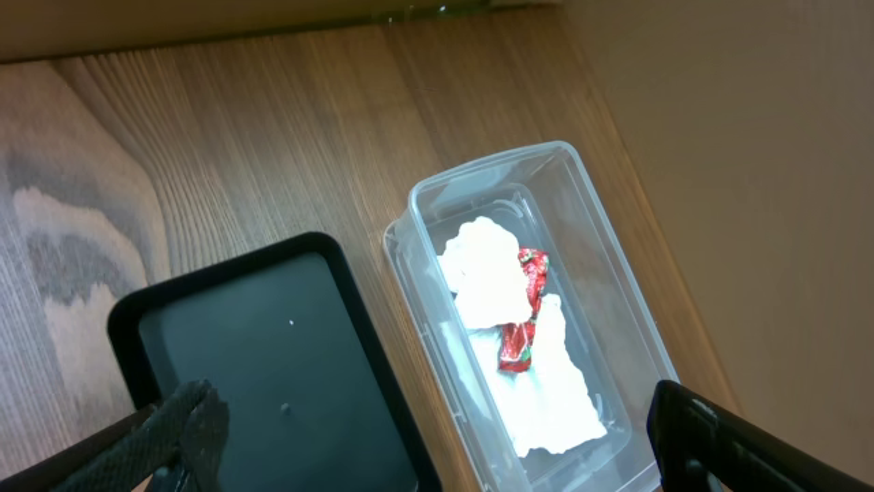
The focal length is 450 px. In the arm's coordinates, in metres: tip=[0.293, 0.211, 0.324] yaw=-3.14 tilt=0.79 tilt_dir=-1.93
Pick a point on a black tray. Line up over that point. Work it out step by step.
Black tray: at (253, 325)
Where the gripper would land: (311, 375)
Error right in the picture ≈ -0.054 m
Error up in the picture ≈ 0.042 m
Picture right, in the arm's axes = (cos(yaw), sin(yaw)) = (cos(-3.14), sin(-3.14)) = (-1.000, -0.002)
Picture up, in the arm's axes = (-sin(yaw), cos(yaw)) = (0.002, -1.000)
Move = error right × picture right + error up × picture up = -0.054 × (-1.000, -0.002) + 0.042 × (0.002, -1.000) = (0.054, -0.042) m
New position = tip + move = (0.293, 0.211) + (0.054, -0.042) = (0.347, 0.169) m
Length of the move = √(0.054² + (-0.042)²) = 0.068 m
Lined up already (within 0.02 m)? 0.068 ≥ 0.02, so no
